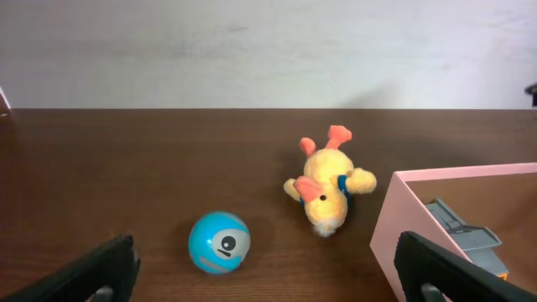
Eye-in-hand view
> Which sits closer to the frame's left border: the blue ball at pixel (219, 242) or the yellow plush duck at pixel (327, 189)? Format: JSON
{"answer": "the blue ball"}
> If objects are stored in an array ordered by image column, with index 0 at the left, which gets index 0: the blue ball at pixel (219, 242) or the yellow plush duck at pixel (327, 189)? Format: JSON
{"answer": "the blue ball"}
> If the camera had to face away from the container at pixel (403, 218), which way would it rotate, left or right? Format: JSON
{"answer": "left"}
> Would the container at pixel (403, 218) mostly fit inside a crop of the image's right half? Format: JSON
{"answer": "yes"}
